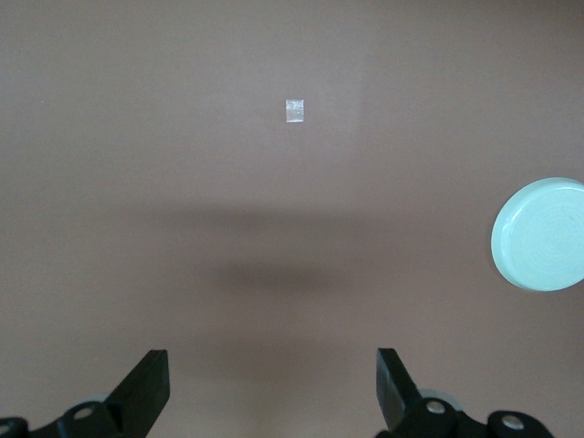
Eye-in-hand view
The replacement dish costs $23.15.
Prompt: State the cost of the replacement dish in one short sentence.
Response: The replacement dish costs $23.15.

Prompt: Could you estimate how far the surface at 202,93 is from the camera in cm? Just the number.
Response: 47.6

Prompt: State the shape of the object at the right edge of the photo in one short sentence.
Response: It is round, like a disc.

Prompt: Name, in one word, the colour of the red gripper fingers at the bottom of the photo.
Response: Black

Prompt: How far does the camera sit from the surface at 504,328 in cm? Just the number.
Response: 56.9

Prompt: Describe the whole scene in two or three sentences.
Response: A smooth, brownish-grey surface fills most of the view, with blurry darker shading near the middle. A light turquoise round item sits at the right edge, and a small pale patch lies near the top. Two black gripper fingers reach in from the bottom.

